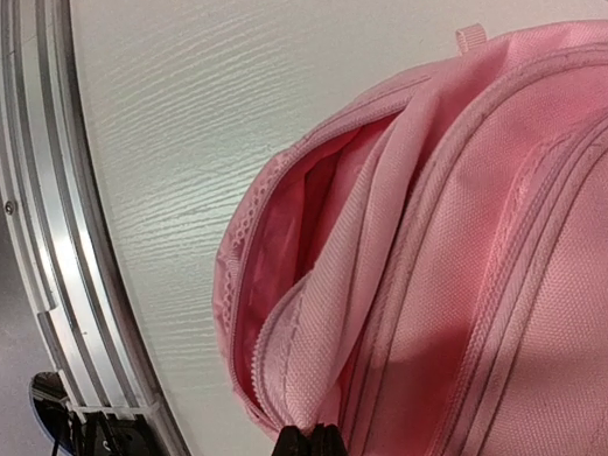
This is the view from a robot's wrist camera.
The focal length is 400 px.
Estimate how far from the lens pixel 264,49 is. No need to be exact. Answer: About 22 cm.
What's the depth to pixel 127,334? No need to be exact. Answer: About 26 cm.
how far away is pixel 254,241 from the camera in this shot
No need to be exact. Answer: About 17 cm.
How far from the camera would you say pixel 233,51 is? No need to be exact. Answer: About 22 cm.
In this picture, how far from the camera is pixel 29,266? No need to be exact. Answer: About 26 cm.
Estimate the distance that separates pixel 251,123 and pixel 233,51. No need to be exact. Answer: About 5 cm.
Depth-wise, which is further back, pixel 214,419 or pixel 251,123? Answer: Pixel 214,419.
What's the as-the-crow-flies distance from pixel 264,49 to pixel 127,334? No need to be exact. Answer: About 21 cm.
